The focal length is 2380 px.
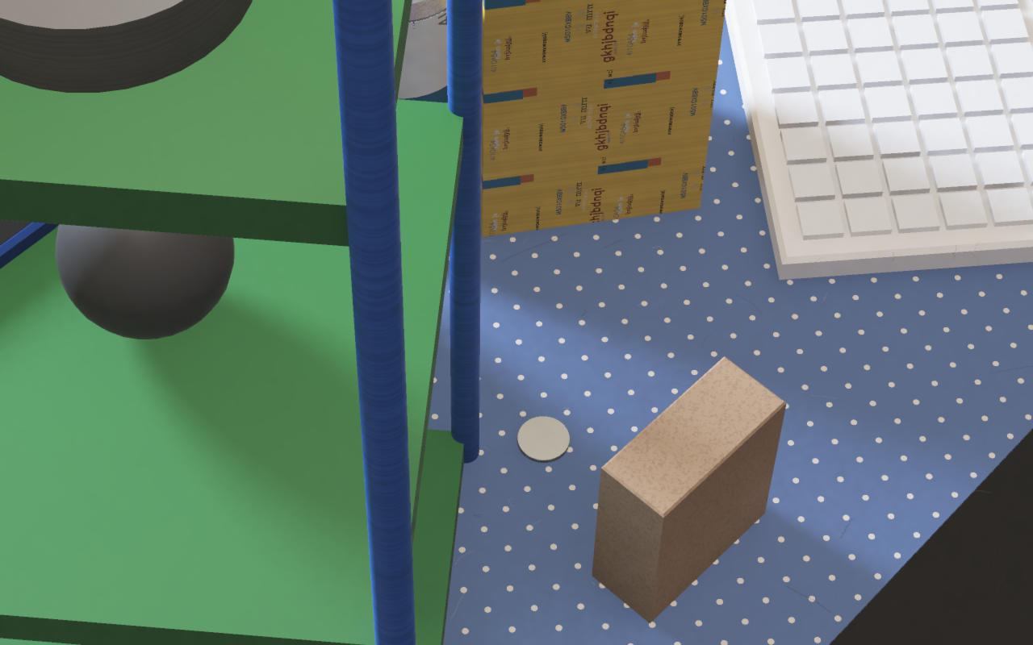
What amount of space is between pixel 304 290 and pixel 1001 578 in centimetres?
108.9

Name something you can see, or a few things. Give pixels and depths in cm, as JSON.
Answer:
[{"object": "box", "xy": [686, 488], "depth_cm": 78.8}]

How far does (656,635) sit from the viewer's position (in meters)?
0.840

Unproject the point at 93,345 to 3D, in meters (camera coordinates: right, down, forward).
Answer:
(-0.119, 0.006, 0.669)

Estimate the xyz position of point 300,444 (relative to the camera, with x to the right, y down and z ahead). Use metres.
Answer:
(-0.059, 0.033, 0.651)

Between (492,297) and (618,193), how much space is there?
0.065 metres

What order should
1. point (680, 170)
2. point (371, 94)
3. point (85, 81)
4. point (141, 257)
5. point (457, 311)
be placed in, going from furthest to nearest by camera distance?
point (680, 170), point (457, 311), point (141, 257), point (85, 81), point (371, 94)

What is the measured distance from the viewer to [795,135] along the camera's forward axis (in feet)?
3.128

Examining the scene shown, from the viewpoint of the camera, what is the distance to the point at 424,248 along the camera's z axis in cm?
69.1

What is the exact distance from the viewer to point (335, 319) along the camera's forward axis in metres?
0.676

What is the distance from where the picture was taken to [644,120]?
900mm

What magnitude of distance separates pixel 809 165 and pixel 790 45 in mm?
64

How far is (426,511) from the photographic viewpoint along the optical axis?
2.797 feet

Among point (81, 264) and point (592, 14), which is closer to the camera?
point (81, 264)

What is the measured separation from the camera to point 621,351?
911 mm

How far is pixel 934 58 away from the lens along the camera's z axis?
97.9 centimetres

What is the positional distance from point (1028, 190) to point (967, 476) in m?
0.131

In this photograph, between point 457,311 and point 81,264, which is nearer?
point 81,264
